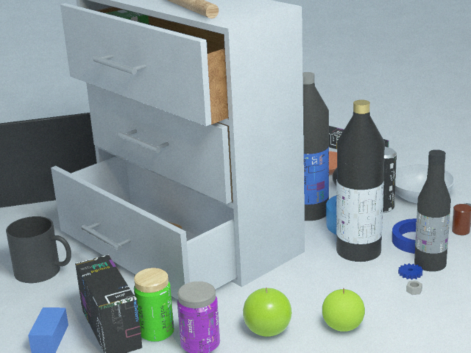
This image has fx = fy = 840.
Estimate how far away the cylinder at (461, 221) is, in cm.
173.6
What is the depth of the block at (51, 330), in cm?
141.8
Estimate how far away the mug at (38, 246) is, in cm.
166.7
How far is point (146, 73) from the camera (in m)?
1.47
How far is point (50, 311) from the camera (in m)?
1.45
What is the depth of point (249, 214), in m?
1.51
